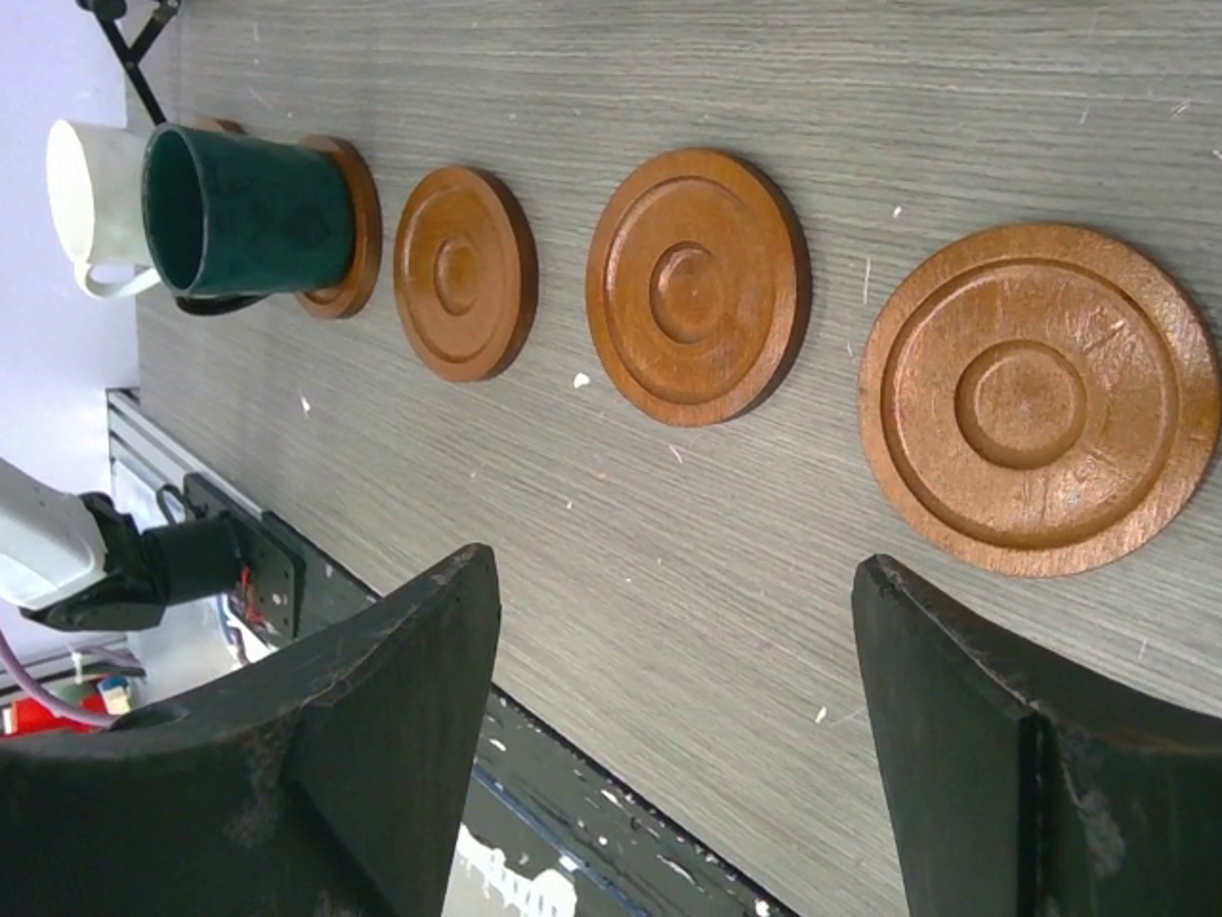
**If I'm looking through this camera, how far away is the green cup?**
44.0 centimetres

**To grasp the green cup, what opening width is needed?**
11.8 centimetres

